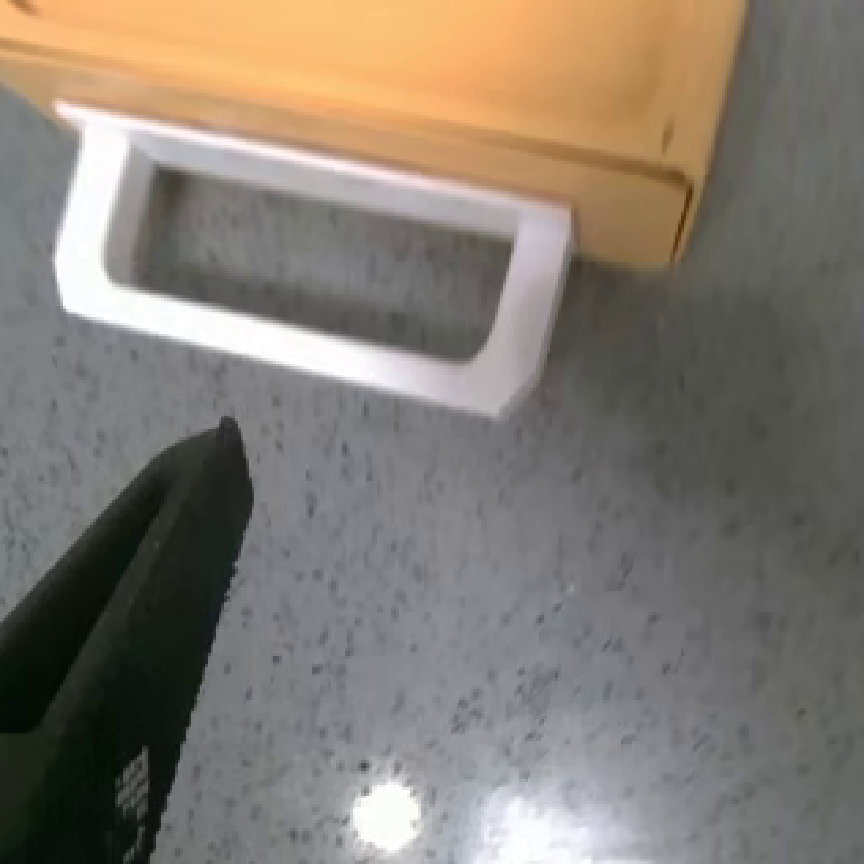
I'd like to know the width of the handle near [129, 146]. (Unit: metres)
about 0.057 metres
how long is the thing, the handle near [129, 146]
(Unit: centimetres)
about 14.5 centimetres
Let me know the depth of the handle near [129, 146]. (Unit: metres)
about 0.254 metres
